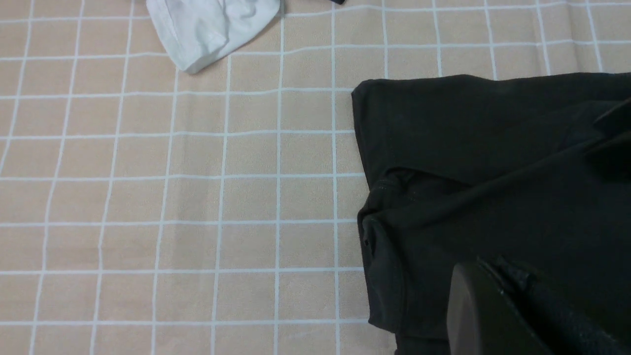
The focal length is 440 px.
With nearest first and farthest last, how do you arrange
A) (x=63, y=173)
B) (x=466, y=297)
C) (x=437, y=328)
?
(x=466, y=297) → (x=437, y=328) → (x=63, y=173)

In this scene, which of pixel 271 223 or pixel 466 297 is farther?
pixel 271 223

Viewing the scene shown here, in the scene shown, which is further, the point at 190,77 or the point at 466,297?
the point at 190,77

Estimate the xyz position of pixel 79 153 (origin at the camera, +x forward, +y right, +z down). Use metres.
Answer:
(0.387, -0.206, -0.026)

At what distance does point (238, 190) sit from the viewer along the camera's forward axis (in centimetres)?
37.5

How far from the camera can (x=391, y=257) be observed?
0.340 meters

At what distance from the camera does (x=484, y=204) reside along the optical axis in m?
0.358

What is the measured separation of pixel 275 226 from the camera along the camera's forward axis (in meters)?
0.367

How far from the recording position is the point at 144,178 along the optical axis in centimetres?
38.0

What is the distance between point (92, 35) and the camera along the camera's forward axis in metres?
0.416

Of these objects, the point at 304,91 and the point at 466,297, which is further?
the point at 304,91

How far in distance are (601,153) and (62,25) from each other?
1.583 ft

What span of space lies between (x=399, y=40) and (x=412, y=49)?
0.015 meters

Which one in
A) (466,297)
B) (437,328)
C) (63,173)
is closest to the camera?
(466,297)

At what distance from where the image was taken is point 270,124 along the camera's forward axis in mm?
388

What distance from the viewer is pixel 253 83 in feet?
1.308

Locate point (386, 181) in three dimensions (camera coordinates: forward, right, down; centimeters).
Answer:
(36.9, 5.8, -0.1)

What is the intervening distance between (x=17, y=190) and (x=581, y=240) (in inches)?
18.17

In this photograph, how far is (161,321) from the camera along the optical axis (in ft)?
1.153

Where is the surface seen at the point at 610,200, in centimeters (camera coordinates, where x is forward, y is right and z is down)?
(35.0, 23.0, 1.4)

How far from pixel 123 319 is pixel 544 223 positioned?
338mm

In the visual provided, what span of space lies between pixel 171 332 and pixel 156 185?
12.1 centimetres

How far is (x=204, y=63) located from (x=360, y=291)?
0.239 m
